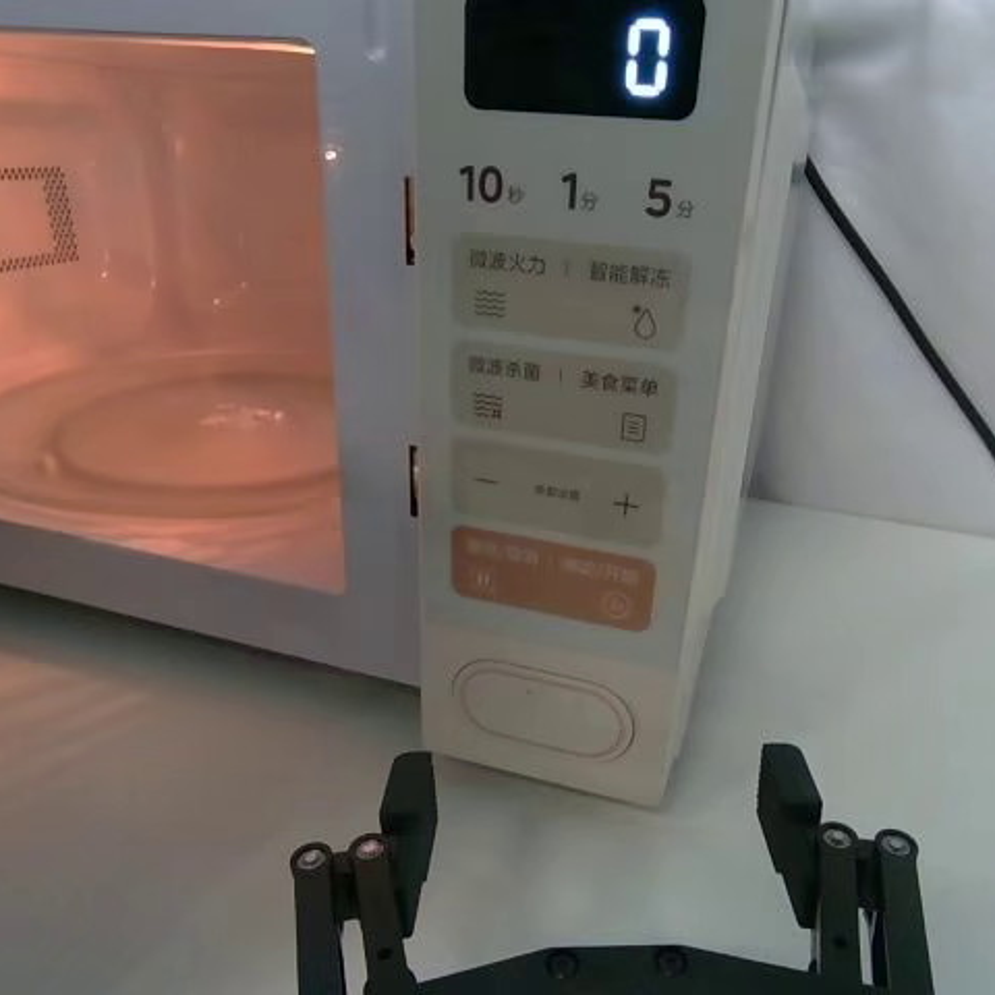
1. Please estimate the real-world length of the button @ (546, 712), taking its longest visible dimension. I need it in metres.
I'd put the button @ (546, 712) at 0.057 m.
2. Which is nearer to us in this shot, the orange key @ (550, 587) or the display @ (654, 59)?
I'd say the display.
